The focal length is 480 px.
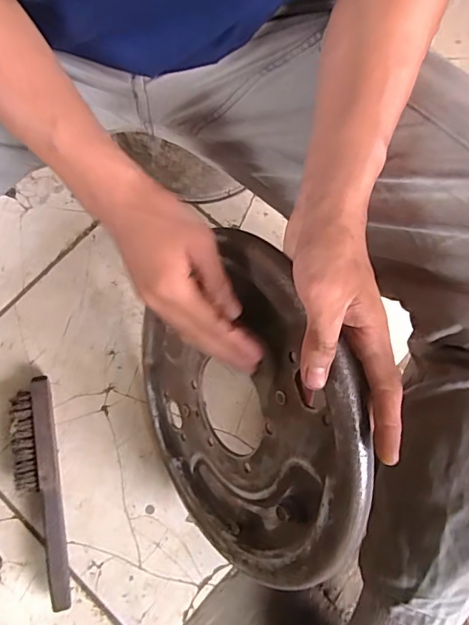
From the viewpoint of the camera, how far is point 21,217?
2.069 ft

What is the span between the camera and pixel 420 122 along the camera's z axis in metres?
0.34

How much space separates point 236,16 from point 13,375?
1.512 ft

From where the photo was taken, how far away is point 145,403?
22.23 inches

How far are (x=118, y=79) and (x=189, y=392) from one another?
0.29m

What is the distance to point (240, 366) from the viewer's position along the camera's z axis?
14.66 inches

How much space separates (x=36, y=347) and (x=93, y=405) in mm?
101

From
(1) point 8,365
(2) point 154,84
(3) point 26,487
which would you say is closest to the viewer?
(2) point 154,84

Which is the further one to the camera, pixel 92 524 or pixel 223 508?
pixel 92 524

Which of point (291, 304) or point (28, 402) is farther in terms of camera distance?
point (28, 402)

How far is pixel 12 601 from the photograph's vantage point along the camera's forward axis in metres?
0.52

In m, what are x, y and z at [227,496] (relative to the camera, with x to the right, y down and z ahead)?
(-0.006, 0.176, 0.459)

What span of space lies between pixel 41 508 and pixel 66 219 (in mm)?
350

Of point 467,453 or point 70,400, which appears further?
point 70,400

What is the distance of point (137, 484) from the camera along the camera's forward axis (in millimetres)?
537

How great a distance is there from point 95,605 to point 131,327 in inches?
12.08

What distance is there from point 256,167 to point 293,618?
468 mm

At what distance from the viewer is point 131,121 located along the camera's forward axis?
438 millimetres

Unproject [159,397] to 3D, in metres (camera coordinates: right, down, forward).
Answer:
(-0.084, 0.095, 0.539)

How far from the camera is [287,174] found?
0.39 metres

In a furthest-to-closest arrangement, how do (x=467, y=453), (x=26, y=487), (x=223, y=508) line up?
(x=26, y=487) > (x=223, y=508) > (x=467, y=453)

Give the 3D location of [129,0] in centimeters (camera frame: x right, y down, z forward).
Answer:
(-6.7, -19.9, 30.6)

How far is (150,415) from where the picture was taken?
559 mm
